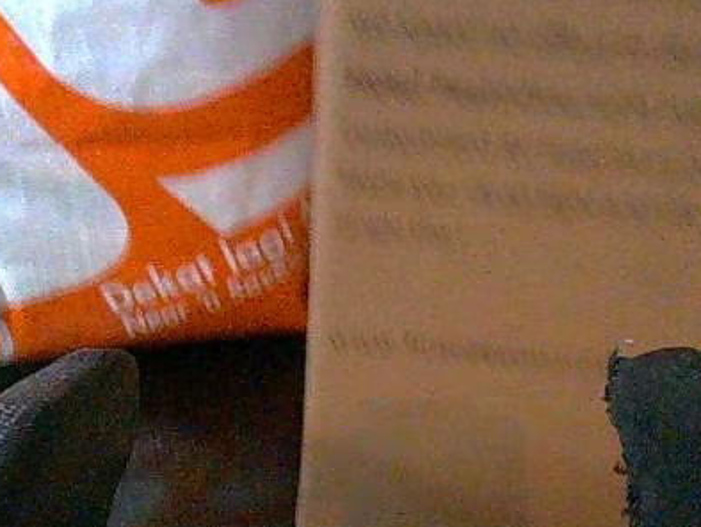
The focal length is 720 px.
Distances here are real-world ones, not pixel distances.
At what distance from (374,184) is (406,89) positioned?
0.03m

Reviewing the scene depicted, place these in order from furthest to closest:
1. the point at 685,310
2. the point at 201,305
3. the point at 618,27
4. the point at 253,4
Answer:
1. the point at 201,305
2. the point at 253,4
3. the point at 685,310
4. the point at 618,27

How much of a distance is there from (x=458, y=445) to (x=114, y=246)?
186 mm

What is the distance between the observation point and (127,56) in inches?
11.56

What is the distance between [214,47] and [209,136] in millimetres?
40

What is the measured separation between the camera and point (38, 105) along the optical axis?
300 millimetres

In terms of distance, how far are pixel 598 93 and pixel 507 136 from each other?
2.6 cm

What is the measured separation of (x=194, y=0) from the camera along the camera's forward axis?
0.947 ft

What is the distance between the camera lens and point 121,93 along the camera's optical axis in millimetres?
302

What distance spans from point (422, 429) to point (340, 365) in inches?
1.74

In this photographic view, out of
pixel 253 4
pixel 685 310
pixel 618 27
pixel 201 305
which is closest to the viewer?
pixel 618 27

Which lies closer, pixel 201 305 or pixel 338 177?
pixel 338 177

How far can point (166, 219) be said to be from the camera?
34.0 centimetres

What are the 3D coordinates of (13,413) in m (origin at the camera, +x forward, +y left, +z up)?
(0.073, 0.035, -0.016)

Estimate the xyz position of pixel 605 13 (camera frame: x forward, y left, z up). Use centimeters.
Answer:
(18.4, -6.3, 6.2)

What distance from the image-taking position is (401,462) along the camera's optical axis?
28.8cm

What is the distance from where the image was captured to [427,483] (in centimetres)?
29.4

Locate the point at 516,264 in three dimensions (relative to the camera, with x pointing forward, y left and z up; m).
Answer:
(0.229, -0.052, -0.001)

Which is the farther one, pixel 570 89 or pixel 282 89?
pixel 282 89

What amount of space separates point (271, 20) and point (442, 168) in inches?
5.21

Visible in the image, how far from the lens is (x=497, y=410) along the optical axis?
0.27m

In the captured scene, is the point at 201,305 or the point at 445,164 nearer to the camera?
the point at 445,164

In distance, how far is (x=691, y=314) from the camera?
0.23 m
